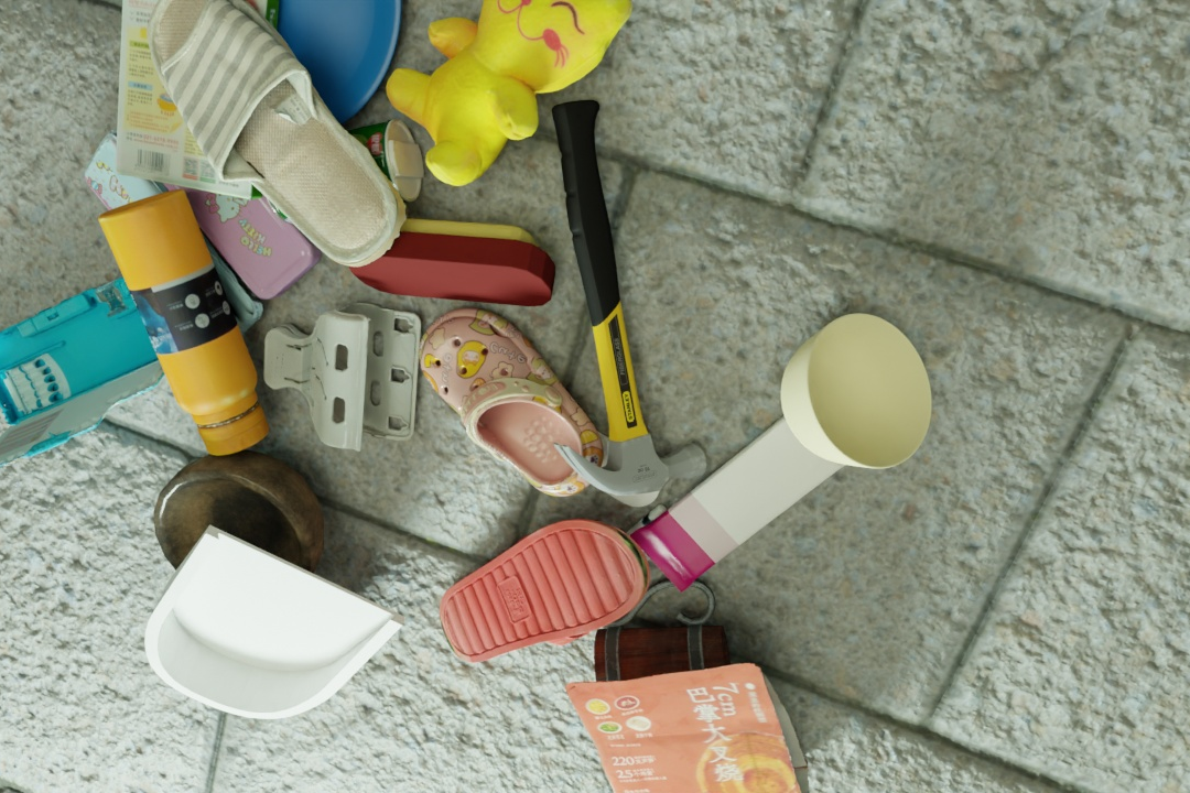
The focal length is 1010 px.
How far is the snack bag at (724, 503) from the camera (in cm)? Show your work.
Edge pixels: (654, 565), (806, 447)
True size across the line of sight ≈ 16.4 cm
Size in the image = √((806 - 654)² + (565 - 447)²) = 192 px
Depth = focal length × true size / size in the image = 1010 × 16.4 / 192 = 86.3 cm
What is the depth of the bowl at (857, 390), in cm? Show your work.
Edge pixels: (858, 313), (859, 467)
True size across the line of sight ≈ 12.0 cm
Size in the image = √((859 - 858)² + (467 - 313)²) = 154 px
Depth = focal length × true size / size in the image = 1010 × 12.0 / 154 = 78.7 cm
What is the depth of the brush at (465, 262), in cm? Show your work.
Edge pixels: (351, 268), (553, 285)
True size across the line of sight ≈ 16.9 cm
Size in the image = √((553 - 351)² + (285 - 268)²) = 203 px
Depth = focal length × true size / size in the image = 1010 × 16.9 / 203 = 84.1 cm
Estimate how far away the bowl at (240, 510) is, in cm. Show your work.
Edge pixels: (152, 516), (323, 516)
True size across the line of sight ≈ 16.4 cm
Size in the image = 323 - 152 = 171 px
Depth = focal length × true size / size in the image = 1010 × 16.4 / 171 = 96.9 cm
